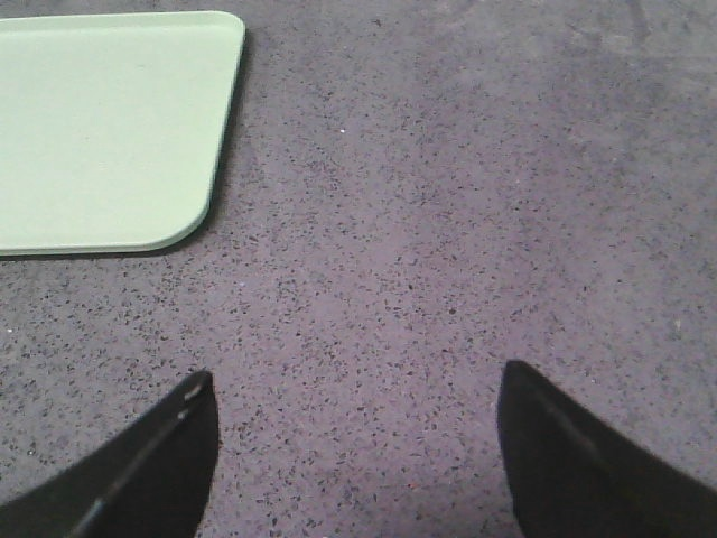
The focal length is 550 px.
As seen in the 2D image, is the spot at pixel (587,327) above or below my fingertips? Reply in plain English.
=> The spot at pixel (587,327) appears above the fingertips in the 2D image.
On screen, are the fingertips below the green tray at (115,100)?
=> Yes.
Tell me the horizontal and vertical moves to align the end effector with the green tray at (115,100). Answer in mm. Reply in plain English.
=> Correction is 186 mm left and 34 mm up.
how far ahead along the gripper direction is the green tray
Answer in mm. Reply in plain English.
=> Still 335 mm.
